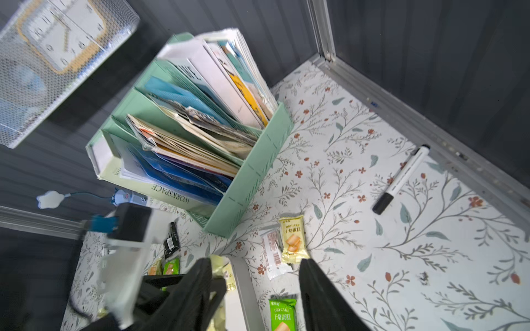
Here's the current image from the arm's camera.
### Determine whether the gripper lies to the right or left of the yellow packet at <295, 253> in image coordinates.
left

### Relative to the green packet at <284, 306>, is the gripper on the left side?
Yep.

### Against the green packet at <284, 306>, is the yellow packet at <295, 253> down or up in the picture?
up

